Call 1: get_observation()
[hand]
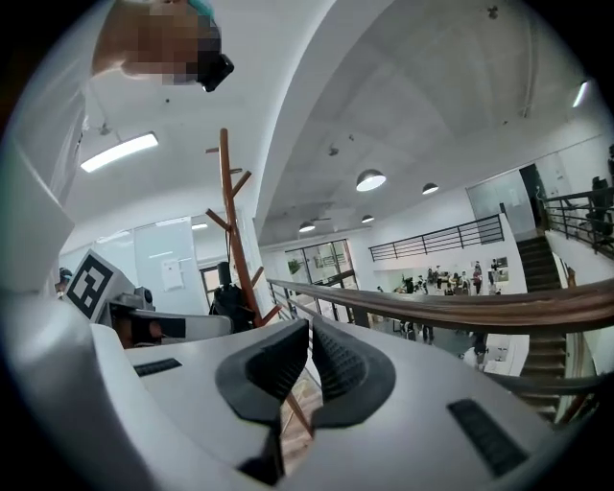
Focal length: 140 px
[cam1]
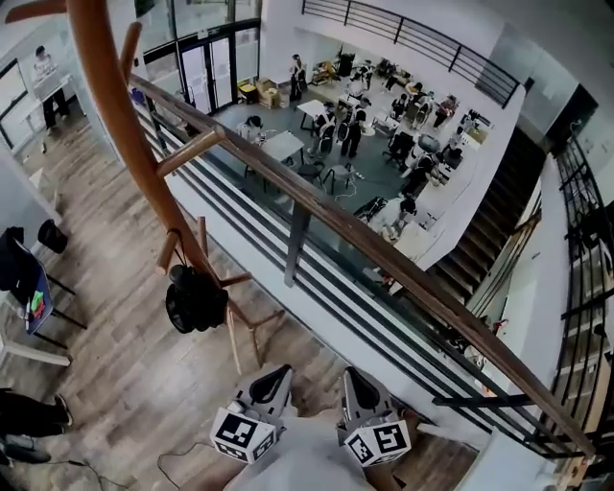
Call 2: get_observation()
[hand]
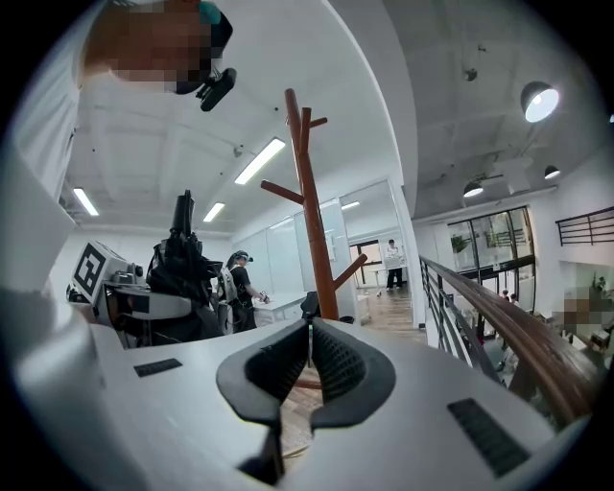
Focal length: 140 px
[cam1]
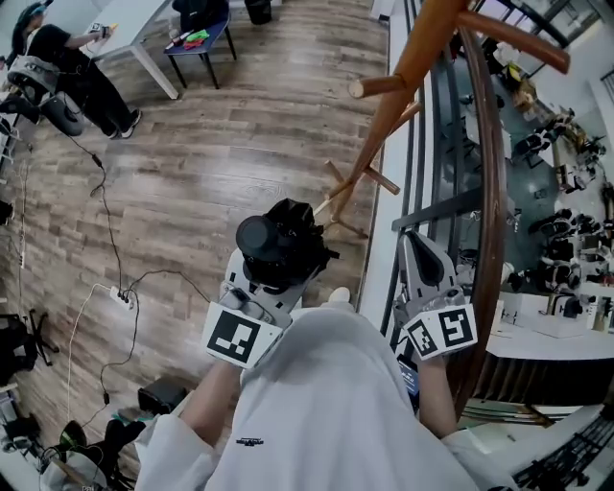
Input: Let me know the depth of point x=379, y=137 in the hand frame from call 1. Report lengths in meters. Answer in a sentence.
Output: Relative to the camera, point x=379, y=137 in the hand frame from call 1 sits at a depth of 2.53 m.
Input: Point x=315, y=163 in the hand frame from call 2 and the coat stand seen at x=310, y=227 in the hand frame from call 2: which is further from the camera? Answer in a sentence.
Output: Between point x=315, y=163 in the hand frame from call 2 and the coat stand seen at x=310, y=227 in the hand frame from call 2, the more distant from the lens is point x=315, y=163 in the hand frame from call 2.
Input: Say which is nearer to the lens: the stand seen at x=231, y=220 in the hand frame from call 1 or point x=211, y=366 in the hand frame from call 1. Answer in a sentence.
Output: The nearer to the camera, of the stand seen at x=231, y=220 in the hand frame from call 1 and point x=211, y=366 in the hand frame from call 1, is point x=211, y=366 in the hand frame from call 1.
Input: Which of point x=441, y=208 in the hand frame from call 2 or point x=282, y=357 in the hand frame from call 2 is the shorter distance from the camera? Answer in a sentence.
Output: Comparing point x=441, y=208 in the hand frame from call 2 and point x=282, y=357 in the hand frame from call 2, the smaller distance from the camera belongs to point x=282, y=357 in the hand frame from call 2.
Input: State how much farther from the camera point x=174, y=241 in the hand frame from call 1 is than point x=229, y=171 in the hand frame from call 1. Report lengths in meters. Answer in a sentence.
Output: The camera's distance to point x=174, y=241 in the hand frame from call 1 is greater than its distance to point x=229, y=171 in the hand frame from call 1 by 1.65 m.
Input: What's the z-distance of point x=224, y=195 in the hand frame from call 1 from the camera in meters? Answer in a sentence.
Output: The camera's distance to point x=224, y=195 in the hand frame from call 1 comes out to 0.39 m.
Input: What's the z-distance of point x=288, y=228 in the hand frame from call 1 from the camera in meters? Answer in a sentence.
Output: The camera is separated from point x=288, y=228 in the hand frame from call 1 by 5.72 m.
